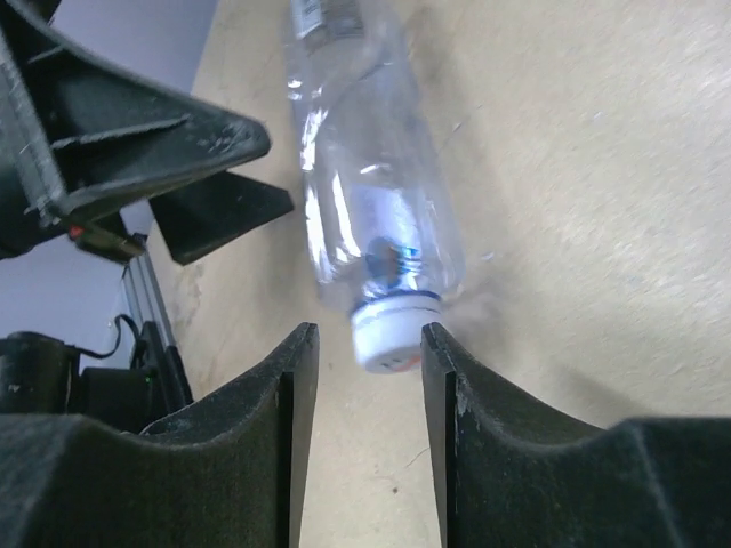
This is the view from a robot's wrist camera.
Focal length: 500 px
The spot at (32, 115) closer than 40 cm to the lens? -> Yes
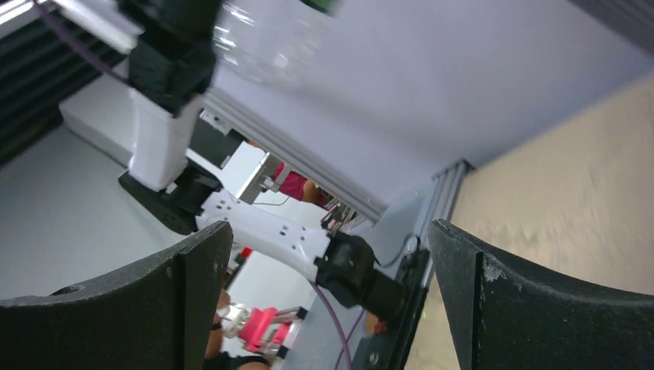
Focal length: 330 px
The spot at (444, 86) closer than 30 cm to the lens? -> No
